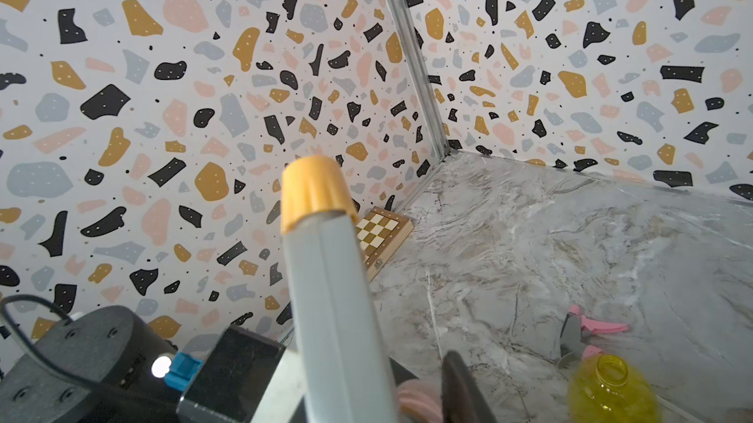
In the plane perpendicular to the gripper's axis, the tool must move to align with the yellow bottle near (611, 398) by 212 millimetres right and 233 millimetres down.
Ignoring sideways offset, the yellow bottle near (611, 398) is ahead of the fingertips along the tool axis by 141 millimetres.
